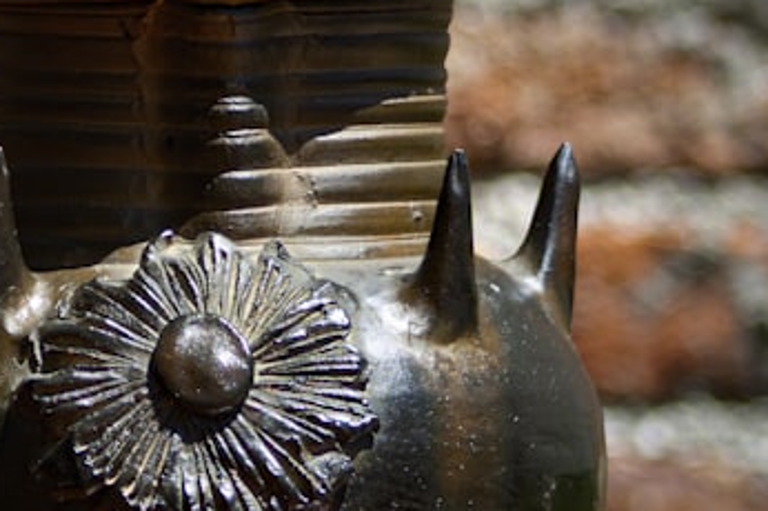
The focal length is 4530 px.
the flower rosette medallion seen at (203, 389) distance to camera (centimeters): 87
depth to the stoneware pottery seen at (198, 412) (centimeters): 88
